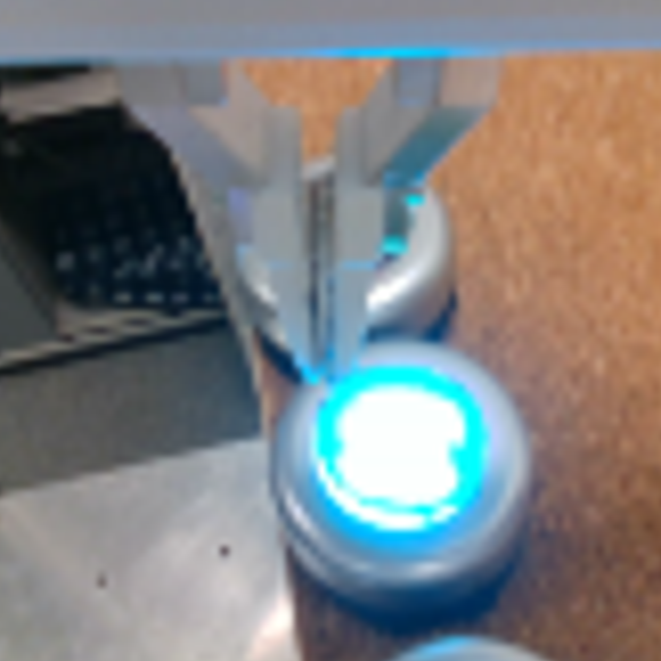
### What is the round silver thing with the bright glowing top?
It looks like a light-up push button, lit in blue.

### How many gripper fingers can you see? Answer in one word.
Two

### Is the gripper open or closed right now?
It's closed

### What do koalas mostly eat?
Eucalyptus leaves

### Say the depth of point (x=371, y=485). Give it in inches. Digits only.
8.2

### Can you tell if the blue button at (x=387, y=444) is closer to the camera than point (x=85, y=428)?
Yes

